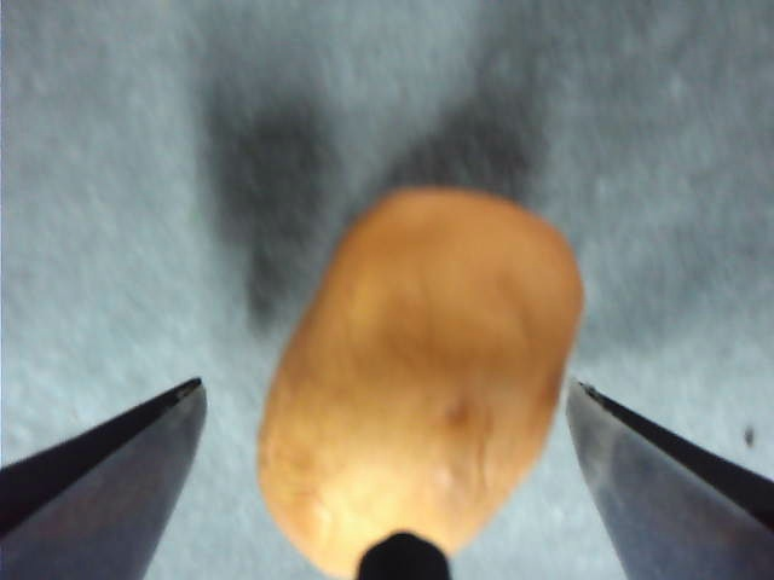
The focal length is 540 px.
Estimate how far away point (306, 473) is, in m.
0.103
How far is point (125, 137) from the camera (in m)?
0.137
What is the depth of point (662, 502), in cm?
9.8
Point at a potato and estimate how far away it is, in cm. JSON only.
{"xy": [413, 399], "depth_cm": 9.7}
